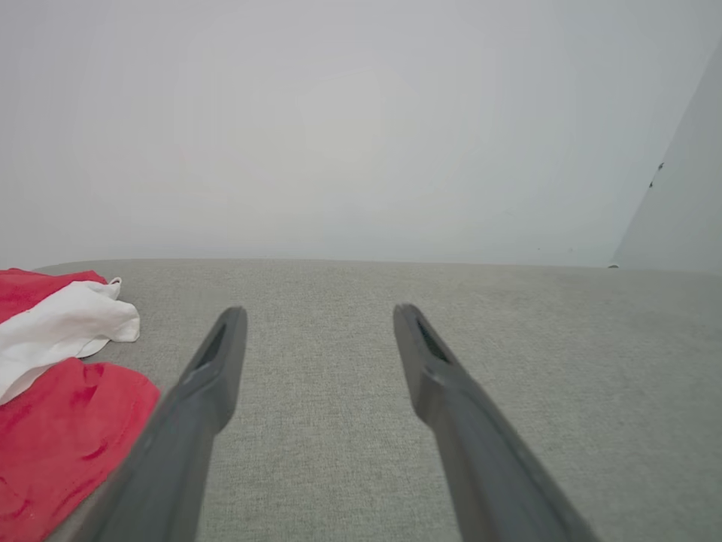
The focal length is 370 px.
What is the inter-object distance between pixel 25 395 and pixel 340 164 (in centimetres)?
45.8

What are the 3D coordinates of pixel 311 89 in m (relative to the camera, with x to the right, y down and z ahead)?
(-0.068, -0.252, 0.497)

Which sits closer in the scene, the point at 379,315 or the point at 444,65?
the point at 379,315

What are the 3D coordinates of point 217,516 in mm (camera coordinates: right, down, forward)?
(-78, 133, 194)

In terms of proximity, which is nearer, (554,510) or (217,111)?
(554,510)

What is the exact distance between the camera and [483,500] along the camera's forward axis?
59mm

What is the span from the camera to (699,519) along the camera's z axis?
0.746 ft

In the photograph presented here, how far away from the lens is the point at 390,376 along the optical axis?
0.290m

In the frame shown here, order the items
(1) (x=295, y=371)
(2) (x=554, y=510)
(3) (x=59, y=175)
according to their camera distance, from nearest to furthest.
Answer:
1. (2) (x=554, y=510)
2. (1) (x=295, y=371)
3. (3) (x=59, y=175)

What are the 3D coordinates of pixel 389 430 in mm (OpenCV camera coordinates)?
(18, 105, 249)

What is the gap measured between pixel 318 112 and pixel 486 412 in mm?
517

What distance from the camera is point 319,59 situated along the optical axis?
482 mm

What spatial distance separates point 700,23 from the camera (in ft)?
1.937

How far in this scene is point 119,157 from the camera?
1.565 ft

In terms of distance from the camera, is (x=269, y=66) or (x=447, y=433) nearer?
(x=447, y=433)

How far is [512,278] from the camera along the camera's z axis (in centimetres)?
44.4

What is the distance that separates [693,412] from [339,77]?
0.509 meters

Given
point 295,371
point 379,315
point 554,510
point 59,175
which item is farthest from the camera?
point 59,175

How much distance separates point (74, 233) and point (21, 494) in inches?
18.05

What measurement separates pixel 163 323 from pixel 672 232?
943mm

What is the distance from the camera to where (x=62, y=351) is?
0.831 feet

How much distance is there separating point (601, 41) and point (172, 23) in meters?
0.612

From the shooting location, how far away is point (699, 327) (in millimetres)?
395
